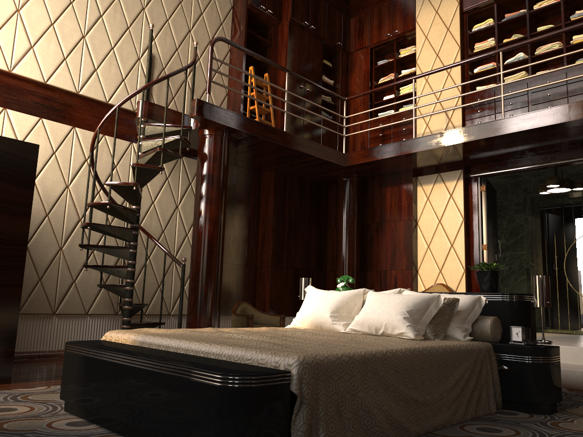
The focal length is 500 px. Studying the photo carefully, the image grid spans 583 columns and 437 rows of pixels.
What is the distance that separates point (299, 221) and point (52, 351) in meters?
3.31

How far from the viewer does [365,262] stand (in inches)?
256

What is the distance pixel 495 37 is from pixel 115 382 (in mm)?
5689

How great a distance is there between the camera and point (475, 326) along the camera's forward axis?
9.94 ft

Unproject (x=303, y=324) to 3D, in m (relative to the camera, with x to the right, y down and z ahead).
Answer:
(0.08, 0.69, 3.29)

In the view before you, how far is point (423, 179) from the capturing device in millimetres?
6193

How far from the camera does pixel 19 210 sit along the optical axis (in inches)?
129

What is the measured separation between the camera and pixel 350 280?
13.4ft

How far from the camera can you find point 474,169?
5.89 meters

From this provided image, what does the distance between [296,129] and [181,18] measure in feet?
6.21

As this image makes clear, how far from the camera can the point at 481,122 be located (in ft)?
19.1

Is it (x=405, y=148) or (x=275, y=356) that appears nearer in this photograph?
(x=275, y=356)

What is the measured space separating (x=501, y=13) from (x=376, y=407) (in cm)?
567

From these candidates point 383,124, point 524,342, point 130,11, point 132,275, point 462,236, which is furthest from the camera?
point 383,124

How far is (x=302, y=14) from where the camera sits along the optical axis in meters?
6.70

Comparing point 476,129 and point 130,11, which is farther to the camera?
point 130,11

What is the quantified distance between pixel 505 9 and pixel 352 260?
3.57 metres

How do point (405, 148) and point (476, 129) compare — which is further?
point (405, 148)

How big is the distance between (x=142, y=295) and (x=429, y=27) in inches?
188

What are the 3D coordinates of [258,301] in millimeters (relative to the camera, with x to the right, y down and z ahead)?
(-413, 1035, 6265)

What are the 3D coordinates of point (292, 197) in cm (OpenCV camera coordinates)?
(1, -28, 658)

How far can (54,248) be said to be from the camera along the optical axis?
4597mm

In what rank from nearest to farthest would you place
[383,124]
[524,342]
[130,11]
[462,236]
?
[524,342] → [130,11] → [462,236] → [383,124]
